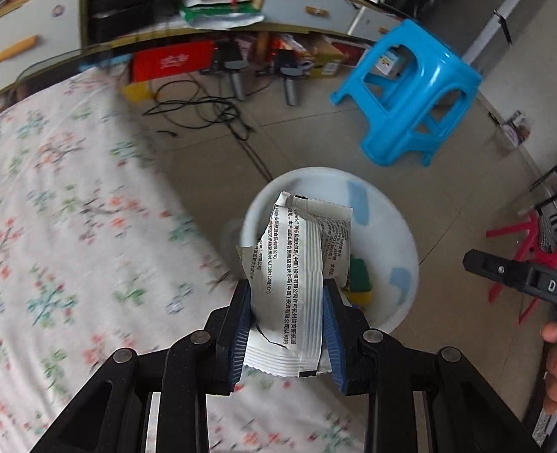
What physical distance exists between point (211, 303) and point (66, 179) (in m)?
0.175

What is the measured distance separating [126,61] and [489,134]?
2908 millimetres

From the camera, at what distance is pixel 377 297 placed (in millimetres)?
285

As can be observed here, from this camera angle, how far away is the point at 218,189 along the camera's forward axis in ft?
1.984

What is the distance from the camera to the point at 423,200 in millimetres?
874

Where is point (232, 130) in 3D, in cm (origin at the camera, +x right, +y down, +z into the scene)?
(-13.4, -27.5, 71.1)

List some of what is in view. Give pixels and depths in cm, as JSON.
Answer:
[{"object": "white trash bin", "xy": [403, 240], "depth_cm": 27.8}, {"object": "cluttered low shelves", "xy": [210, 17], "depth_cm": 57.6}, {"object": "white printed snack wrapper", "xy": [296, 269], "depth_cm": 12.6}]

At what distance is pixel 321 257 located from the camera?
12.8 cm

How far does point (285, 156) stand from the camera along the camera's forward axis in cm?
73.1

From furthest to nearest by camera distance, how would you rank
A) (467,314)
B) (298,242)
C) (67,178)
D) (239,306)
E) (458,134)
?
1. (458,134)
2. (467,314)
3. (67,178)
4. (298,242)
5. (239,306)

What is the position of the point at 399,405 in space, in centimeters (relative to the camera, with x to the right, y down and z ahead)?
(2.9, 4.5, 4.8)

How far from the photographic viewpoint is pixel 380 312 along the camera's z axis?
25.8 cm

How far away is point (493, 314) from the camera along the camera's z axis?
74.4cm

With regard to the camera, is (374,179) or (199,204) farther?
(374,179)

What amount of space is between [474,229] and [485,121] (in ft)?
6.958

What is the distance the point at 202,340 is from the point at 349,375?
46mm

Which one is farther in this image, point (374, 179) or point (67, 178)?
point (374, 179)

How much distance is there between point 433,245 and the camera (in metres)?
0.783
